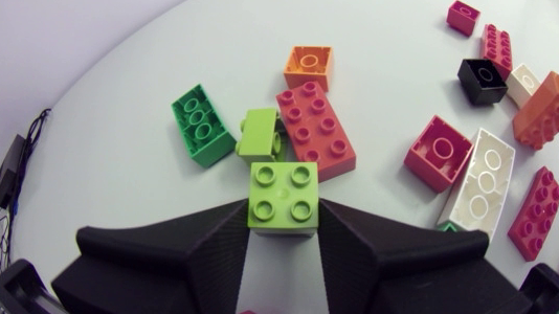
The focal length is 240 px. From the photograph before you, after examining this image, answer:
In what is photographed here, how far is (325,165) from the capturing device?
129 millimetres

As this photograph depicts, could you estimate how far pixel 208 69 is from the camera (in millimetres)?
225

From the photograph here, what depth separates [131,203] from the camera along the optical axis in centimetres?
17.9

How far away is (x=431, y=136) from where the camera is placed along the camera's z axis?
0.400 ft

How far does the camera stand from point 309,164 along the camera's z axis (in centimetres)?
11.4

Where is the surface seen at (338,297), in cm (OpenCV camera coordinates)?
(1.9, 4.6, 6.6)

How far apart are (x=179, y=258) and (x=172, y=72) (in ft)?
0.84

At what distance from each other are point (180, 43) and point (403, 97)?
10.84 inches

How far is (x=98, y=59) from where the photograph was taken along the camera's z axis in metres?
0.38

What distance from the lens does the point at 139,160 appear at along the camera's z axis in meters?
0.20

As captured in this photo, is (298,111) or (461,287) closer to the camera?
(461,287)

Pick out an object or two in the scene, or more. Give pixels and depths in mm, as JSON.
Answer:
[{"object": "dark green brick", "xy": [203, 126], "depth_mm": 163}, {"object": "magenta square brick", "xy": [439, 151], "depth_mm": 117}, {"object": "red six-stud brick", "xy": [316, 128], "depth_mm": 140}]

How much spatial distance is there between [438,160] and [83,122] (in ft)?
1.41

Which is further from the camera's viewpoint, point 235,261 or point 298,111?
point 298,111

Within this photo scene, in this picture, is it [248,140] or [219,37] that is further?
[219,37]

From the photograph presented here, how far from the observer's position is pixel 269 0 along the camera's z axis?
0.26 metres

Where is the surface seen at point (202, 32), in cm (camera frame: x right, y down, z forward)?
(-10.1, -15.9, 26.7)

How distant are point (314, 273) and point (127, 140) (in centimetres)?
22.0
